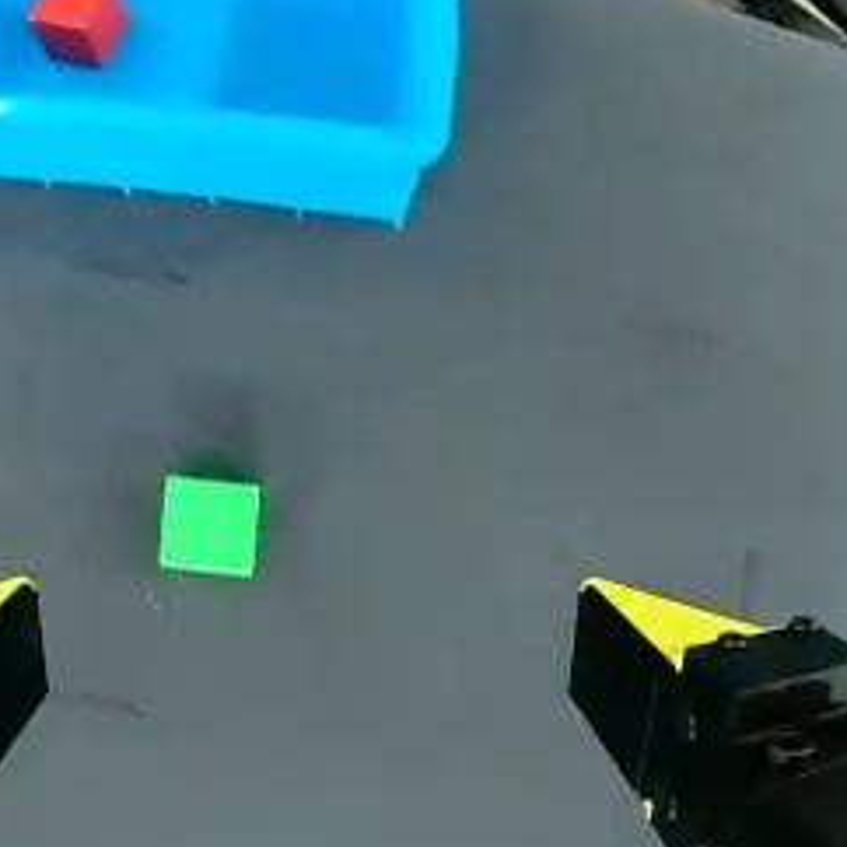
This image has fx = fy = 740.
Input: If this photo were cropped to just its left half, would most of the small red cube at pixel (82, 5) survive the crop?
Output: Yes.
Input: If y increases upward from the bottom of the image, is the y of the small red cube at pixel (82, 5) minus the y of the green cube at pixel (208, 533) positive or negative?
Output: Positive.
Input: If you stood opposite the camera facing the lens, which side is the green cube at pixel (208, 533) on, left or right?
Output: Right.
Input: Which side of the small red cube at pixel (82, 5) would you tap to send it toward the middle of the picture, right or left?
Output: Left.
